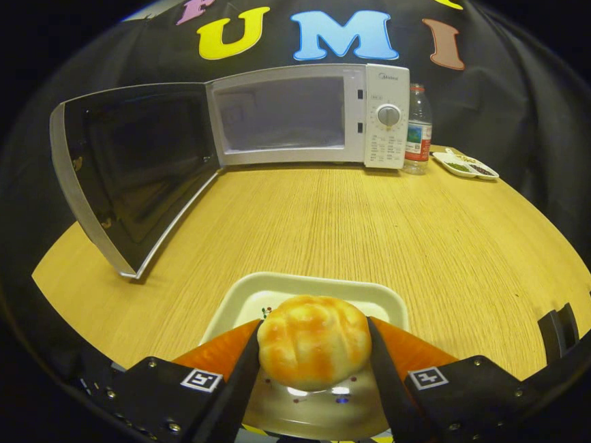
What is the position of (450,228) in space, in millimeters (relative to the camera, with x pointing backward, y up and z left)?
(-258, -8, -216)

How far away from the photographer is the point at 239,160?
1.462 feet

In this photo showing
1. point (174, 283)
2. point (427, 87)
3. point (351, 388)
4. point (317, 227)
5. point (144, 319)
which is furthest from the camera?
point (427, 87)

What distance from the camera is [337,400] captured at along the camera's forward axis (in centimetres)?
10.0

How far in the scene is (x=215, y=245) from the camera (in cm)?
27.2

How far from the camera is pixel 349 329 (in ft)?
0.353

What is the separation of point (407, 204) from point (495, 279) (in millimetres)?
198

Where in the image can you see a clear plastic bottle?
(418, 128)

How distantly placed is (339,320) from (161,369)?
98mm

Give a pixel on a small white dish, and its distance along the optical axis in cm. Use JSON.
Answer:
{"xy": [465, 165], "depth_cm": 42.2}

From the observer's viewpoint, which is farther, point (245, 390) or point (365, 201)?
point (365, 201)

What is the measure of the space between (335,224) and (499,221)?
289mm

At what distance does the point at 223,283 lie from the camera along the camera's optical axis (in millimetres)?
214

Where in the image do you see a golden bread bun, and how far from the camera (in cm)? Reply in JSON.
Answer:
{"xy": [313, 341], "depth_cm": 9.8}

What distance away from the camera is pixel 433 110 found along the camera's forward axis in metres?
0.543

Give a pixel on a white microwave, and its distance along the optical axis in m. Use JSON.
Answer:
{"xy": [310, 114], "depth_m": 0.352}

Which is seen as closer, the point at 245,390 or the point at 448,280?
the point at 245,390

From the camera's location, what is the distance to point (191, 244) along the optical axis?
0.916 feet

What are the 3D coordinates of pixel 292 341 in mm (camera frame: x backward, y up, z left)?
(-101, -71, 3)

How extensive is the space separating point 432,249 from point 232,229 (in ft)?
0.861

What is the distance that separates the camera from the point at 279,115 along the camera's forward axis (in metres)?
0.363

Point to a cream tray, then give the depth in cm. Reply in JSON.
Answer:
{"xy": [269, 289], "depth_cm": 19.3}

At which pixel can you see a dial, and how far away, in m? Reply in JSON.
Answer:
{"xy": [388, 114], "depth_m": 0.316}
